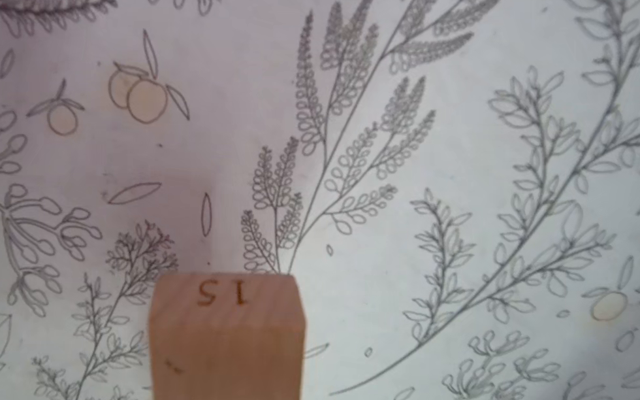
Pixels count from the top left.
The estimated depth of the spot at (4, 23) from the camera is 8.4 centimeters.
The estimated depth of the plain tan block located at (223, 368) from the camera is 6.9 centimeters.
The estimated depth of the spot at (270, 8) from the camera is 9.6 centimeters.
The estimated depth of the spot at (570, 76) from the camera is 11.5 centimeters.
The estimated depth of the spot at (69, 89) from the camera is 9.2 centimeters.
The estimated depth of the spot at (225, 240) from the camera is 11.3 centimeters.
